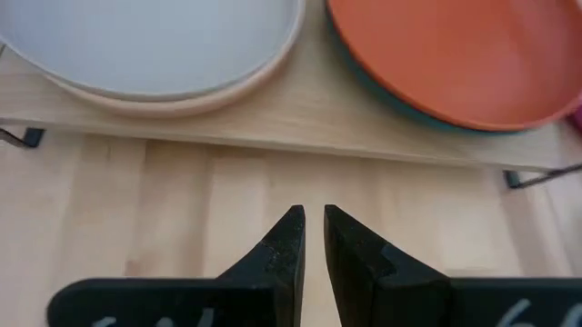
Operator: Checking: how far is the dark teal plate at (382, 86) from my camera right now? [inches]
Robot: 7.2 in.
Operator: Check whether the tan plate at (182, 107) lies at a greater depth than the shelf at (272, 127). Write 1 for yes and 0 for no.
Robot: 0
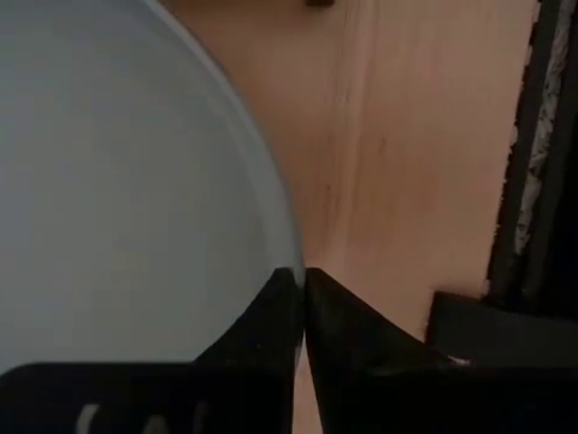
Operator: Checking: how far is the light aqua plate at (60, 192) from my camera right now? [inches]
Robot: 5.0 in.
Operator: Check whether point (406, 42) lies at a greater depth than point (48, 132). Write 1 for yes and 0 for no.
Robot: 1
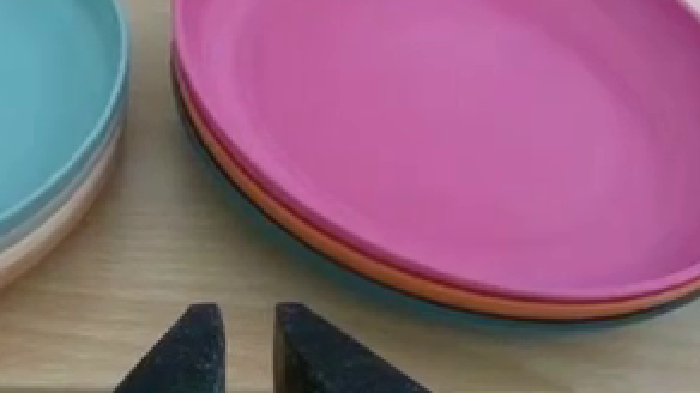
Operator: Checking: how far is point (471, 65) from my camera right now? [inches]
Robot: 12.0 in.
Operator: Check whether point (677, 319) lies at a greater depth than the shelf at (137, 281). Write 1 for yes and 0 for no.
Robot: 1
